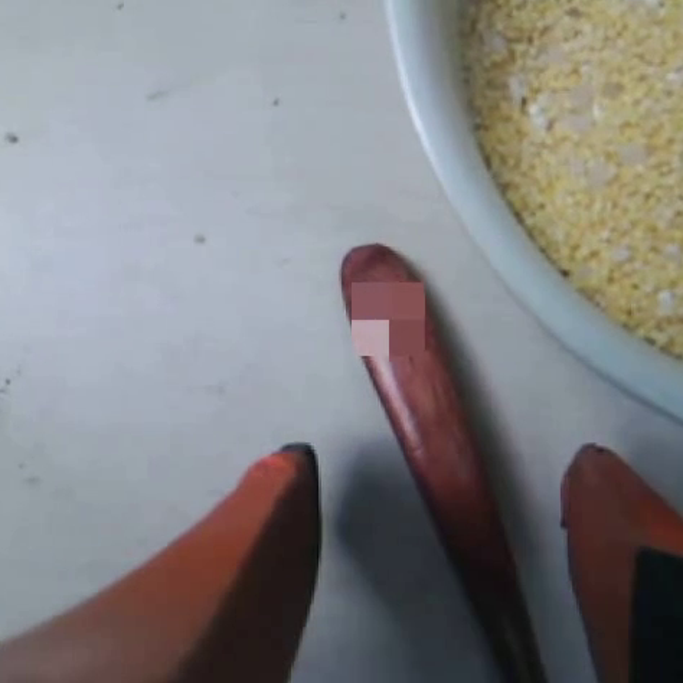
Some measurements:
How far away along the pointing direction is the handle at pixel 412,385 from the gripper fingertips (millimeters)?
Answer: 10
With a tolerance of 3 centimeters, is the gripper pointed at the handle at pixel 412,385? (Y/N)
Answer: Y.
